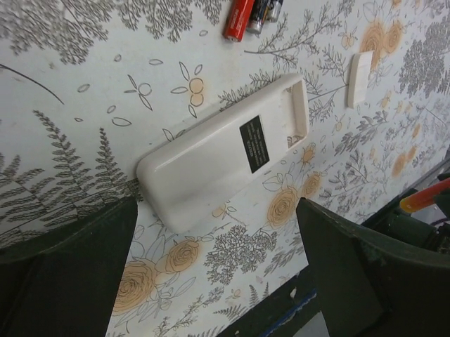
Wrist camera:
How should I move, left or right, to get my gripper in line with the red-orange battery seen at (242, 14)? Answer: right
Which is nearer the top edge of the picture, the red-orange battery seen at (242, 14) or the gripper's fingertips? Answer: the red-orange battery seen at (242, 14)
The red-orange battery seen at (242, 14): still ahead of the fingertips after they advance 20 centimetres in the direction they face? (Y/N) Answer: N
